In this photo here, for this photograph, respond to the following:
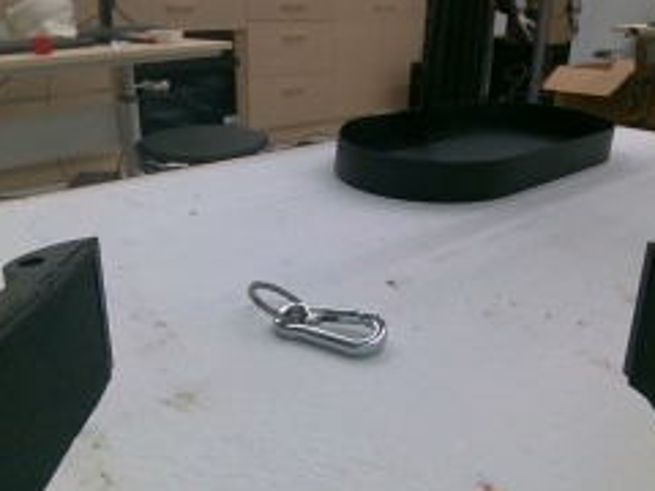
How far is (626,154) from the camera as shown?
0.561 metres

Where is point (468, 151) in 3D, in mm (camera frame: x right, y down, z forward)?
(131, -88, 558)

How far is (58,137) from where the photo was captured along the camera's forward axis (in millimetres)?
1960

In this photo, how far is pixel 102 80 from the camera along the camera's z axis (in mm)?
2085

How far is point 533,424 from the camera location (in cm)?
20.5

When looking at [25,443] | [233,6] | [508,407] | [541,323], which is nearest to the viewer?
[25,443]

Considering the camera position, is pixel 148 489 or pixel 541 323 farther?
pixel 541 323

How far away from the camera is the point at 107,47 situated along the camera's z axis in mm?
1516

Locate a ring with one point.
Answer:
(317, 317)

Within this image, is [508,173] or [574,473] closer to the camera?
[574,473]

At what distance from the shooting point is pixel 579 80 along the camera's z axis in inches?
85.70

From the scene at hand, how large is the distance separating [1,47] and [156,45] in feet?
1.280

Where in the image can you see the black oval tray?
(473, 154)

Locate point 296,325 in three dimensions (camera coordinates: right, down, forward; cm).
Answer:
(-1.4, 3.4, 25.4)

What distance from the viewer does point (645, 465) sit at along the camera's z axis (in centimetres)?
18.9

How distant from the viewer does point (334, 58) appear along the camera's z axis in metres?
3.205

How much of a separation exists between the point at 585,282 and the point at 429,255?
8.1 centimetres

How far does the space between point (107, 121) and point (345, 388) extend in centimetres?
206.9

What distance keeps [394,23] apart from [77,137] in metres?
2.064
